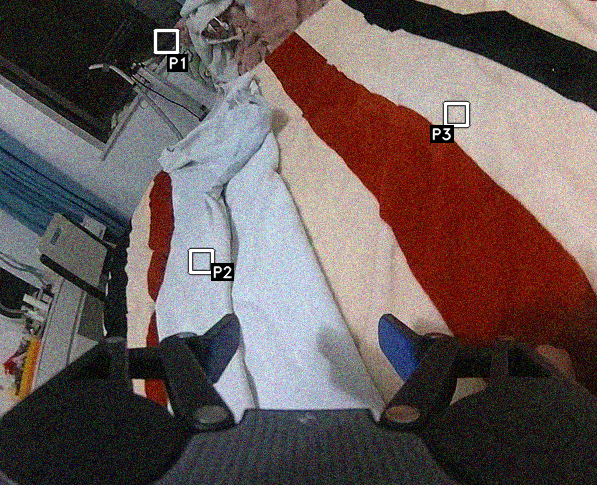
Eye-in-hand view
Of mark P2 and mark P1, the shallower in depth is mark P2.
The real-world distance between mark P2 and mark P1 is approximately 64.8 inches.
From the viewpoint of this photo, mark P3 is 9.4 inches away.
